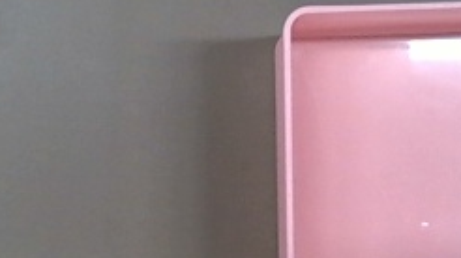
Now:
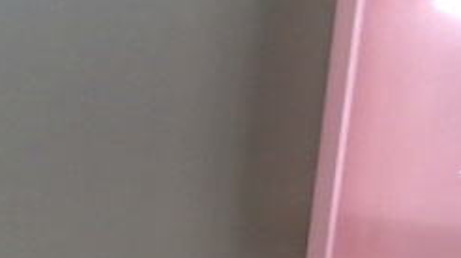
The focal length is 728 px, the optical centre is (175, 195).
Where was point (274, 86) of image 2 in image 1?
[226, 162]
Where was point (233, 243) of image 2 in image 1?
out of view
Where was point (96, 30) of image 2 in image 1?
[46, 128]
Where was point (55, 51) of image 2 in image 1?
[8, 152]
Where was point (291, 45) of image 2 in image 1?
[237, 121]
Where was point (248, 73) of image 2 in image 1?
[198, 153]
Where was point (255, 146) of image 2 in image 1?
[215, 222]
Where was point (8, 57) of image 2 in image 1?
out of view
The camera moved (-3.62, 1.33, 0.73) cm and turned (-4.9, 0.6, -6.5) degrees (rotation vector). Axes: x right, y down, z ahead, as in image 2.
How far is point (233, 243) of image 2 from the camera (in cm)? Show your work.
In image 1: out of view, so can't triangulate
Depth by eye ≈ 57.1 cm
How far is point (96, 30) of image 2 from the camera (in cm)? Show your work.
In image 1: (46, 128)
Lens distortion: small
Corrected for the turn = (46, 128) rotated by (4.9, -0.6, 6.5) degrees = (49, 50)
Parallax in x = 49 - 96 = -47 px
Pixels from centre = 49 - 175 = -126 px
Depth = (focal length × move right - pixels from centre × move ahead) / parallax = (728 × (-3.62) - (-126) × 0.73) / (-47) = (-2635.36 - (-91.98)) / (-47) = -2543.38 / (-47) = 54.1 cm
